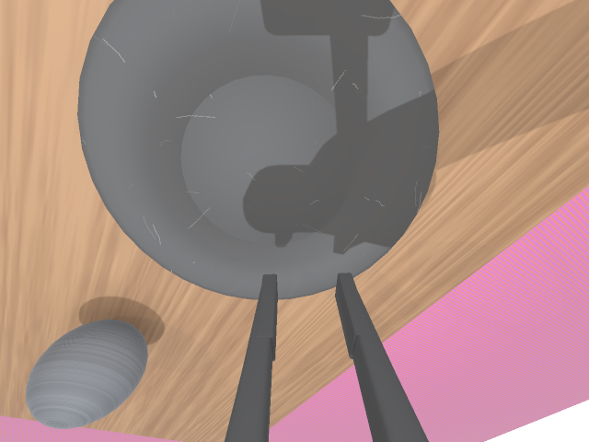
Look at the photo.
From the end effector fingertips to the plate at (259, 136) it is 84 mm.
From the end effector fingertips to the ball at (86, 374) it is 154 mm.
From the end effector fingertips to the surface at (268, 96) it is 99 mm.
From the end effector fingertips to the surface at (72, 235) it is 158 mm.
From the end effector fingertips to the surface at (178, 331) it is 153 mm.
